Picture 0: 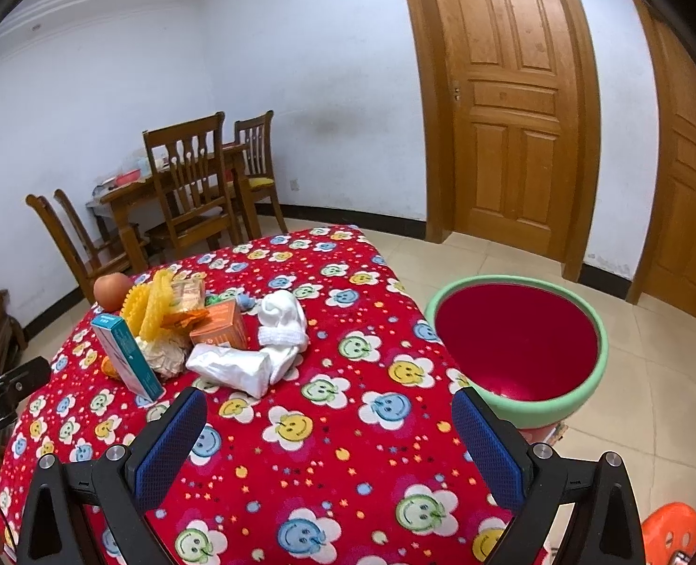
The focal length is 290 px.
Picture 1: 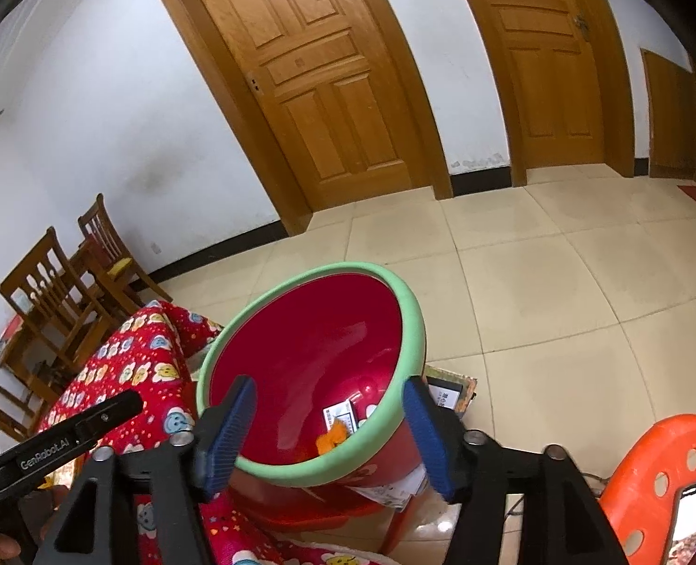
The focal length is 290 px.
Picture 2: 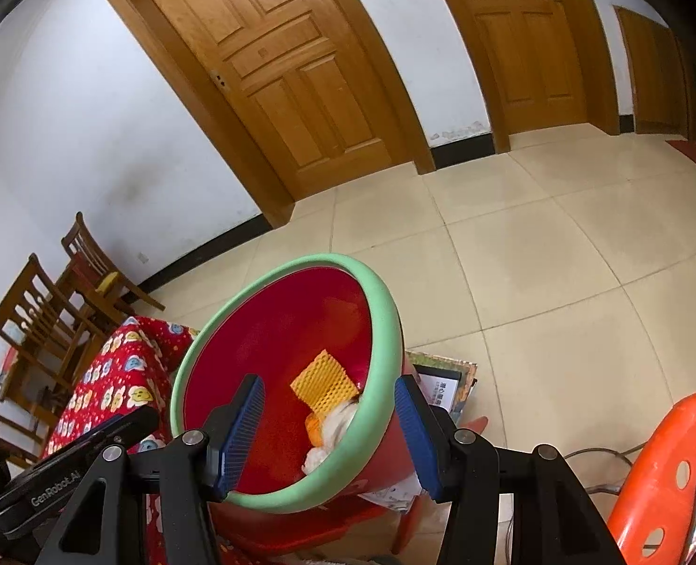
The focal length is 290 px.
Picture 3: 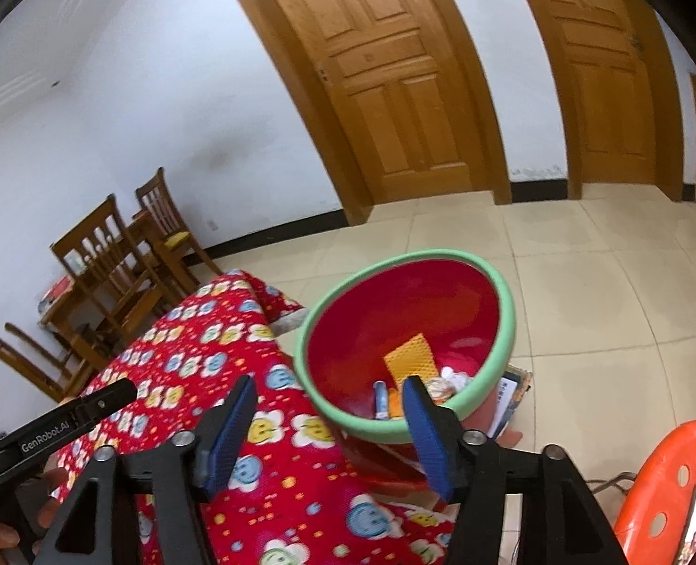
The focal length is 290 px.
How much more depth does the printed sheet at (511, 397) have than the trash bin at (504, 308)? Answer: Around 16.7 centimeters
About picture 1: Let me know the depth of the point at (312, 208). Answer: Around 187.2 centimeters
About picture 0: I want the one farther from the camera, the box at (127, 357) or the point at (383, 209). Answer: The point at (383, 209)
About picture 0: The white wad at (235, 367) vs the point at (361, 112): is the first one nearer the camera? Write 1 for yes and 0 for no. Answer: 1
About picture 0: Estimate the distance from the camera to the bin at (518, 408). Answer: Around 21.8 centimeters
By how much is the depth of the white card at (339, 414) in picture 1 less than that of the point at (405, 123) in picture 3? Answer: 104.9 centimeters
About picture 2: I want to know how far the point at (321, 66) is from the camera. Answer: Around 120.7 centimeters
